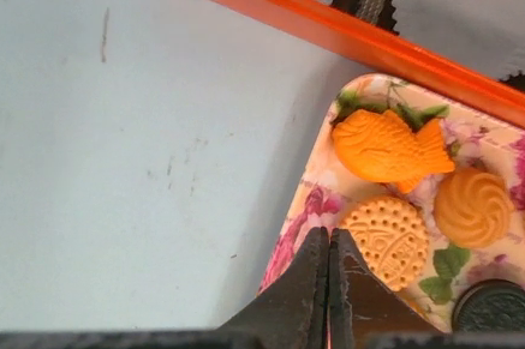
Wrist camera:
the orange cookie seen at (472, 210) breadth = 3.8 cm
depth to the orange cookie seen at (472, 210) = 25.4 cm
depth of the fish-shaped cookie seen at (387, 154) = 24.6 cm
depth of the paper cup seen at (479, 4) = 24.7 cm
